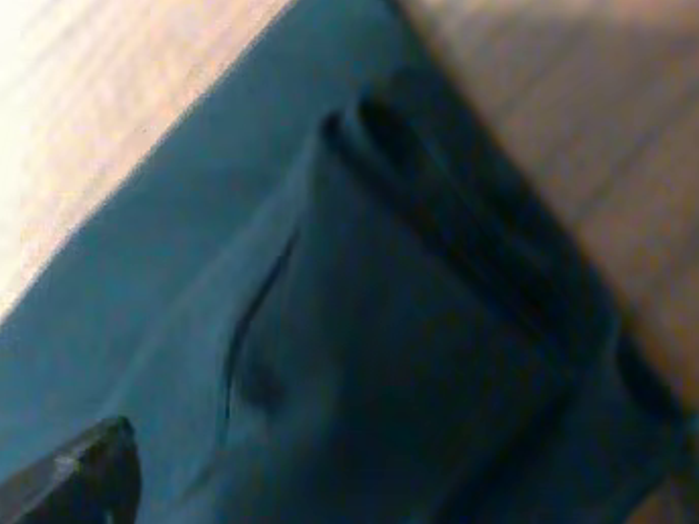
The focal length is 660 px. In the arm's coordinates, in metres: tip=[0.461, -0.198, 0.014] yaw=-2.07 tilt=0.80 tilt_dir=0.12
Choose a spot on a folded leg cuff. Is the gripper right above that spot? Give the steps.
Folded leg cuff: pixel (368, 313)
Spot straight below the gripper: (467, 453)
Offset right in the image ≈ -0.020 m
Offset up in the image ≈ 0.023 m
Image right, in the arm's axes = (cos(yaw), sin(yaw)) = (cos(-2.07), sin(-2.07)) = (-0.479, -0.878)
Image up, in the arm's axes = (-sin(yaw), cos(yaw)) = (0.878, -0.479)
Move = offset right · image right + offset up · image up = -0.020 · (-0.479, -0.878) + 0.023 · (0.878, -0.479) = (0.030, 0.007) m
Goal = tip + move = (0.461, -0.198) + (0.030, 0.007) = (0.491, -0.191) m
Distance to move = √(0.030² + 0.007²) = 0.031 m
Lined up (within 0.02 m)? 0.031 ≥ 0.02, so no
